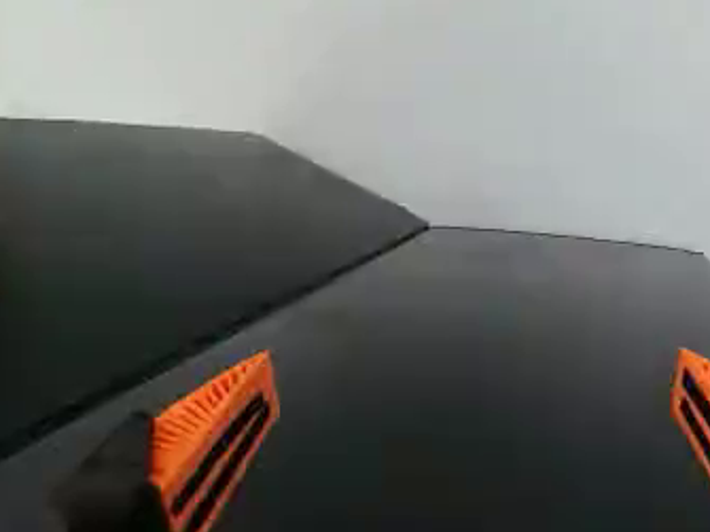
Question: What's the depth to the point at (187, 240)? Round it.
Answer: Roughly 52 centimeters.

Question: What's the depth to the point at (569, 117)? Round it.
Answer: Roughly 78 centimeters.

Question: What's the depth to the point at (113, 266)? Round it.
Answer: Roughly 44 centimeters.

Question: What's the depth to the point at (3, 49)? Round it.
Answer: Roughly 124 centimeters.

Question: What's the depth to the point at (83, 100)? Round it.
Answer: Roughly 118 centimeters.

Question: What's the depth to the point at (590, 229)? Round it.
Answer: Roughly 80 centimeters.

